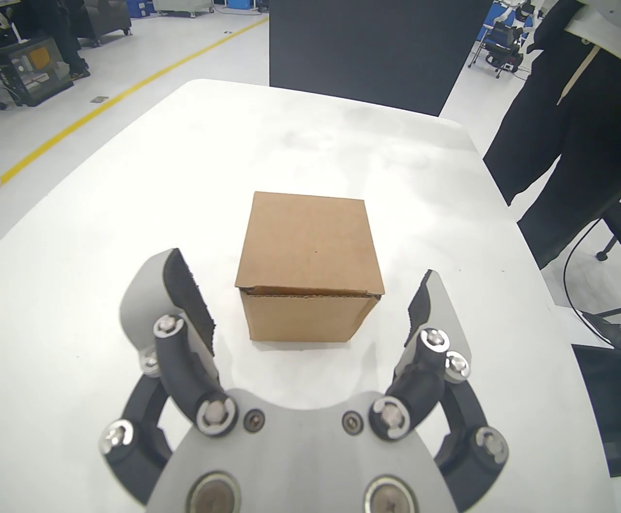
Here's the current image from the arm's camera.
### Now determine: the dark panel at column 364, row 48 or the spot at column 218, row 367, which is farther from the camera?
The dark panel at column 364, row 48

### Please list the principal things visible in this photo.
The photo shows a cardboard box, a white table, a two-fingered gripper, a dark panel, parts of people, chairs and a yellow floor line.

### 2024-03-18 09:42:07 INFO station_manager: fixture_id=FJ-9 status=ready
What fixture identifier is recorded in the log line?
The recorded fixture identifier is FJ-9.

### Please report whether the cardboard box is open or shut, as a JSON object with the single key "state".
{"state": "shut"}

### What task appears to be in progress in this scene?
The gripper appears to be positioned to grasp the cardboard box on the table.

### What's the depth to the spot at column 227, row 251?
23.7 centimetres

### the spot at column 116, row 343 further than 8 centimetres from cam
Yes

